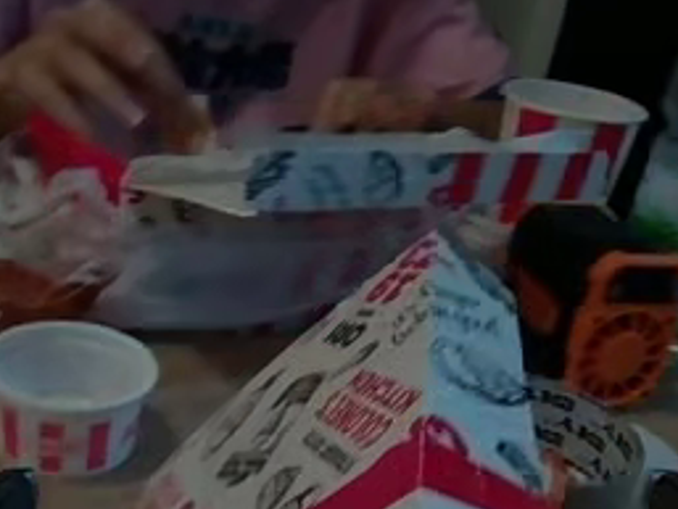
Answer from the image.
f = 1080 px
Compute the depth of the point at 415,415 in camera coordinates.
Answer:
18.9 centimeters.
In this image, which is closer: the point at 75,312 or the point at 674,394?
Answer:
The point at 75,312.
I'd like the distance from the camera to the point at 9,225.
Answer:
56.2 centimeters.
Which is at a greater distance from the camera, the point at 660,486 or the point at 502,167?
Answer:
The point at 502,167.
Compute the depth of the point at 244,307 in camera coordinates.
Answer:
54.1 centimeters.
